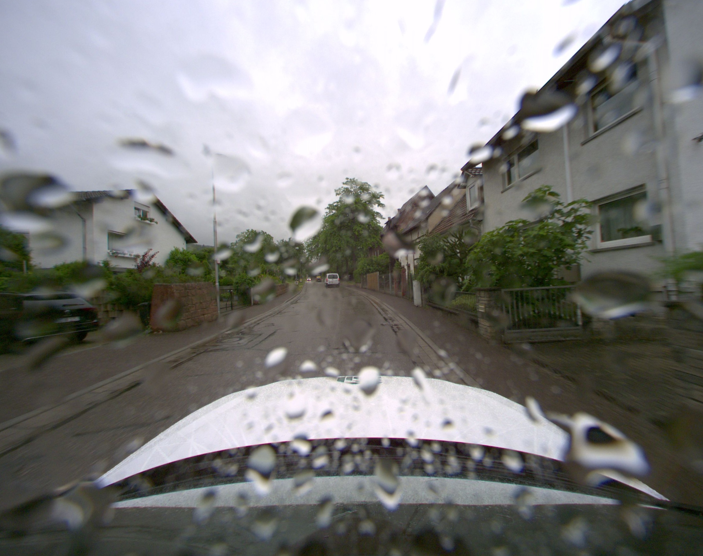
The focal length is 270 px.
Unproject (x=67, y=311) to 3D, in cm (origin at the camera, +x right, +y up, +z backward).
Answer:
(-710, -83, -685)

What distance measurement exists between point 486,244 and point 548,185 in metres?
1.51

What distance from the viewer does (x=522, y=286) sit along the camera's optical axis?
224 inches

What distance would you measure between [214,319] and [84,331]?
353 centimetres

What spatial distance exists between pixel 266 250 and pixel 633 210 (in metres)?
34.5

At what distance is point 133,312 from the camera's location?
1003 cm

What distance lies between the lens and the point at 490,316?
534cm

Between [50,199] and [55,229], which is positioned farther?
[55,229]

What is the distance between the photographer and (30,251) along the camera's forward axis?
11114 millimetres

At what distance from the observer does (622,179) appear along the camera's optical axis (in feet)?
18.3

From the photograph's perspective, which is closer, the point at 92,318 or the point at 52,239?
the point at 92,318

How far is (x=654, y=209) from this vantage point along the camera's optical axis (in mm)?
4980

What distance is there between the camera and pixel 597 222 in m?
6.37

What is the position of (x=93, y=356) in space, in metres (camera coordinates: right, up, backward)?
(-5.34, -1.60, -5.67)

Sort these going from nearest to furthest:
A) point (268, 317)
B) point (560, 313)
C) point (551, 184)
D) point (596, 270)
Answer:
point (551, 184), point (560, 313), point (596, 270), point (268, 317)

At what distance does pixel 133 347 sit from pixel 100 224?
14554 millimetres

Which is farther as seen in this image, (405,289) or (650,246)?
(405,289)

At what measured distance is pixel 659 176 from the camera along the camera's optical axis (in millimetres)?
4823

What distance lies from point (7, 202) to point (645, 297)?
1040 inches

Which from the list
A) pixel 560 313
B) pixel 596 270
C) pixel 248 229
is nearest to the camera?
pixel 560 313

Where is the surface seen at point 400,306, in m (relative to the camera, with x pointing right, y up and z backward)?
(2.11, -1.22, -11.50)

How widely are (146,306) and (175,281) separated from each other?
64.8 inches

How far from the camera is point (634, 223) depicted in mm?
5795
